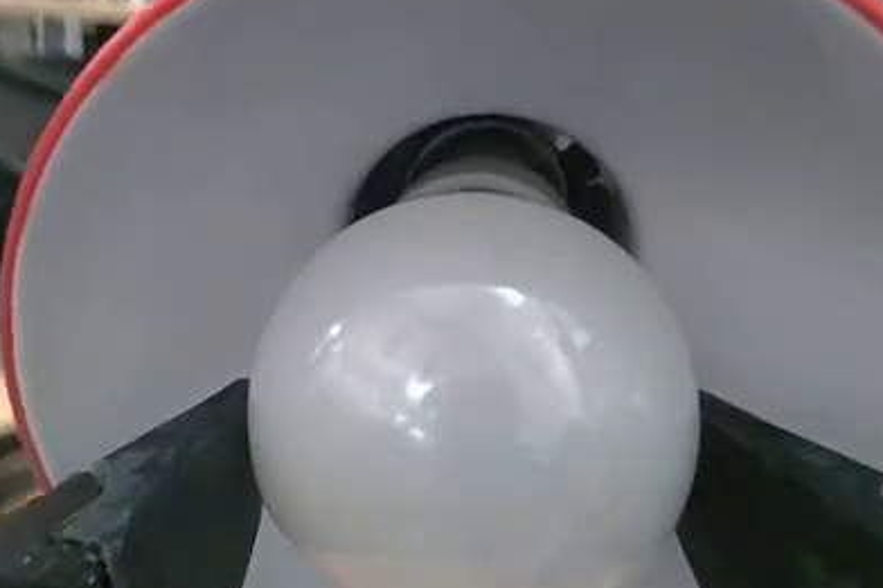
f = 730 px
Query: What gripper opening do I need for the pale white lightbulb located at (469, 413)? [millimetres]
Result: 53 millimetres
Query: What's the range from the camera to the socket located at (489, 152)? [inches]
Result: 5 inches
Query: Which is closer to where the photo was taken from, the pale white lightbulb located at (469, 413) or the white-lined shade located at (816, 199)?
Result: the pale white lightbulb
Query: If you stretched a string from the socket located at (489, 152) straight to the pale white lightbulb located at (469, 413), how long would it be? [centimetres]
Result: 5 centimetres
